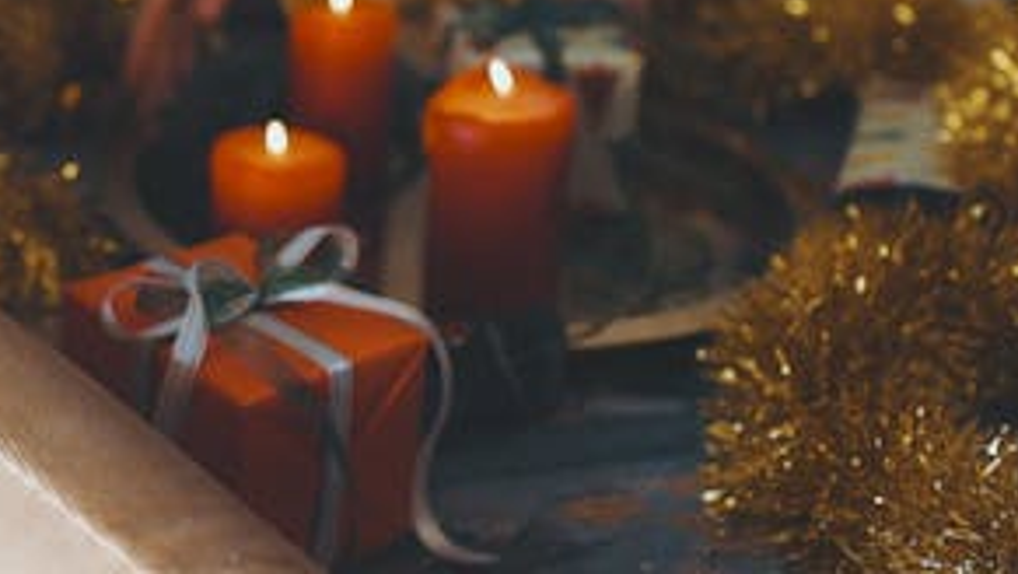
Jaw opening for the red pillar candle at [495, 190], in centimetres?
5.4 centimetres
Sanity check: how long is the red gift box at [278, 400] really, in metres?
0.148 metres
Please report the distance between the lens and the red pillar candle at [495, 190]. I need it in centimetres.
121.2 centimetres
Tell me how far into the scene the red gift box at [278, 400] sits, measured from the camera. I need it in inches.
42.4 inches
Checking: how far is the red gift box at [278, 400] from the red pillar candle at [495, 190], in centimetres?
18.0 centimetres
